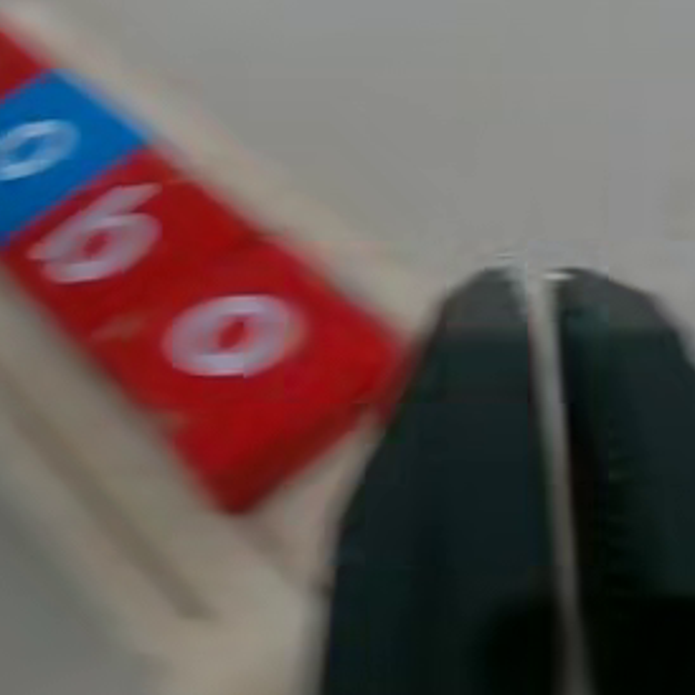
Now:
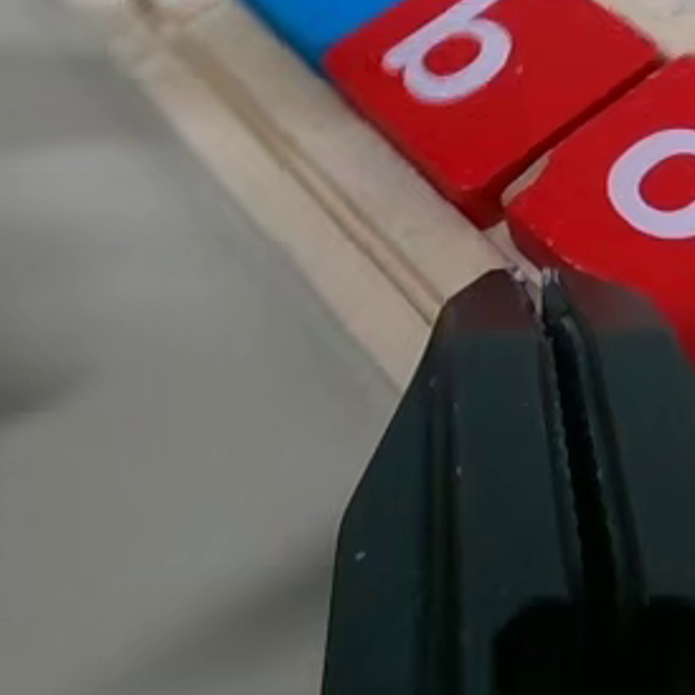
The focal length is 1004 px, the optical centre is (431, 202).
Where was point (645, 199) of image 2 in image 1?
[219, 345]
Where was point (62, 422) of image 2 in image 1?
out of view
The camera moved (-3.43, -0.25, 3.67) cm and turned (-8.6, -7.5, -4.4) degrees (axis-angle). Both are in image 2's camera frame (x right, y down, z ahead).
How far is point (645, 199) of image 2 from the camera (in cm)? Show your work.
In image 1: (219, 345)
Lens distortion: small
Corrected for the turn = (219, 345) rotated by (8.6, 7.5, 4.4) degrees = (350, 181)
Parallax in x = 350 - 645 = -295 px
Pixels from centre = 350 - 431 = -81 px
Depth = (focal length * move right - pixels from centre * move ahead) / parallax = (1004 * (-3.43) - (-81) * 3.67) / (-295) = (-3443.72 - (-297.27)) / (-295) = -3146.45 / (-295) = 10.7 cm
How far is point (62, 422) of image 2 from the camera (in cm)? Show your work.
In image 1: out of view, so can't triangulate
Estimated depth ≈ 11.5 cm
